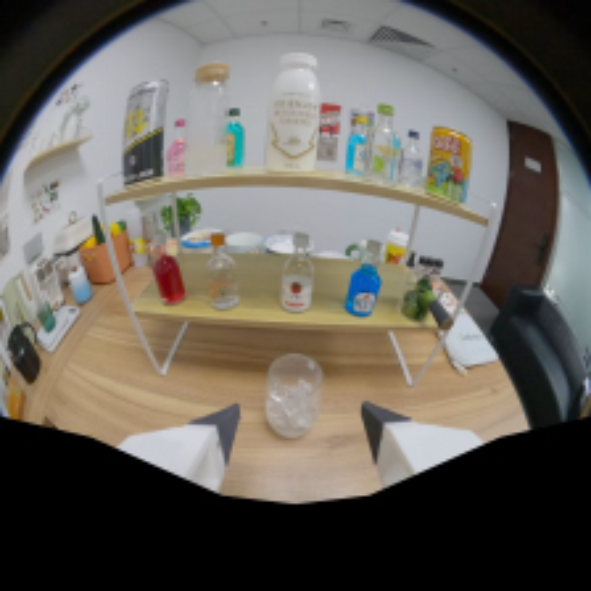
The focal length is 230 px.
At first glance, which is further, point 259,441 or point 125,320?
point 125,320

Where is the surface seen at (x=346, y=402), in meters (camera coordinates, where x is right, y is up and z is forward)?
(0.087, -0.179, 0.357)

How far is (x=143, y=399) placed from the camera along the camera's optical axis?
31.3cm

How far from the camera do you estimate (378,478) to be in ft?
0.776

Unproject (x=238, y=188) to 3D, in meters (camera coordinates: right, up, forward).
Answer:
(-0.499, 0.954, 1.825)

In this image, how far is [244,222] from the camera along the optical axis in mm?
2007

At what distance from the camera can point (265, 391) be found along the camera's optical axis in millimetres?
367

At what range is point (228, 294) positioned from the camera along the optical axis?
27.8 centimetres

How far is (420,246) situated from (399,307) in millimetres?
2213

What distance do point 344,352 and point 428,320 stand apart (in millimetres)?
200

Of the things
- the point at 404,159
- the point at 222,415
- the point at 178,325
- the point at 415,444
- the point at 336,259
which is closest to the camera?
the point at 415,444

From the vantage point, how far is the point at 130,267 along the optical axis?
706 millimetres

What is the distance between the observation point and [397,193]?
7.47 inches

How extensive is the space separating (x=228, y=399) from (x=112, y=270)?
2.036ft

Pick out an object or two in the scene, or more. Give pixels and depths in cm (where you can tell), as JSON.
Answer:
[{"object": "red label", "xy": [299, 280], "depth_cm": 26.8}, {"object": "large white bottle", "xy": [294, 114], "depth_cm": 16.2}, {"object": "tall clear jar", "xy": [207, 117]}, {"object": "clear glass", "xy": [291, 394]}, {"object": "black chair", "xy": [544, 354]}, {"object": "two-tier wooden shelf", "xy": [251, 315], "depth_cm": 28.8}]

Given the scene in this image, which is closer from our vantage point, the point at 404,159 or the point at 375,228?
the point at 404,159

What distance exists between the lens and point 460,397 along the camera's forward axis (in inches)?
13.65

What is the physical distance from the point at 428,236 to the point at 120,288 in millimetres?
2502
